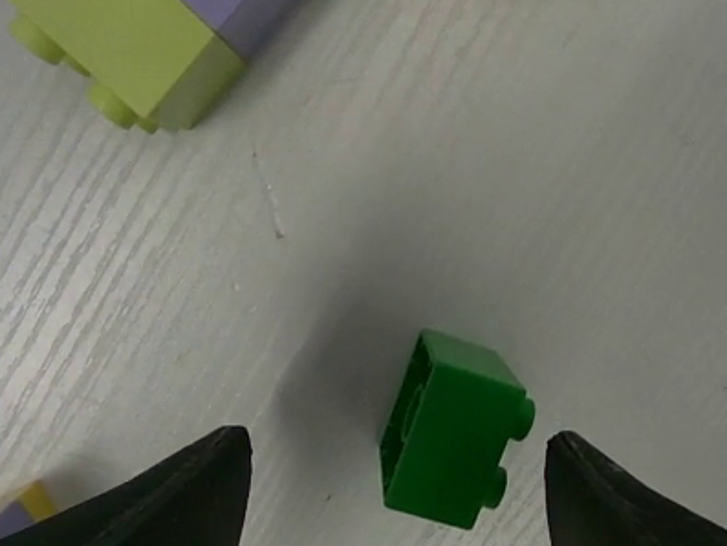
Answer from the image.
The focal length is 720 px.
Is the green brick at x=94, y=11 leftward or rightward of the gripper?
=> Left, judging by the image.
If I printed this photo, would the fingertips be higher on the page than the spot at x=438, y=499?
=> Yes.
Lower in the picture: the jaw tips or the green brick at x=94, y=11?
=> The jaw tips are lower in the picture.
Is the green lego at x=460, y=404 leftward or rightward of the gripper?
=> Right, judging by the image.
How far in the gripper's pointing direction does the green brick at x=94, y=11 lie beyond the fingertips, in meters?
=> 0.03m in the pointing direction.
